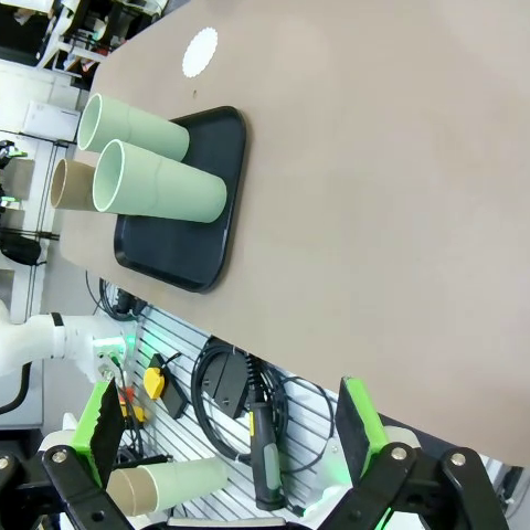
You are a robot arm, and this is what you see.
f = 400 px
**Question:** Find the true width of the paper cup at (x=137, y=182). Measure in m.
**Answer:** Roughly 0.073 m.

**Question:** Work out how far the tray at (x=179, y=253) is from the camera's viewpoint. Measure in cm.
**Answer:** Roughly 60.7 cm.

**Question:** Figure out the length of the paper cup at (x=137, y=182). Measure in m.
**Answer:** Roughly 0.172 m.

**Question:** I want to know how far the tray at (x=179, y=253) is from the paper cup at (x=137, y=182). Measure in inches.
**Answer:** Roughly 7.5 in.

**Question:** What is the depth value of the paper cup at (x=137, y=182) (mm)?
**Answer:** Roughly 432 mm.

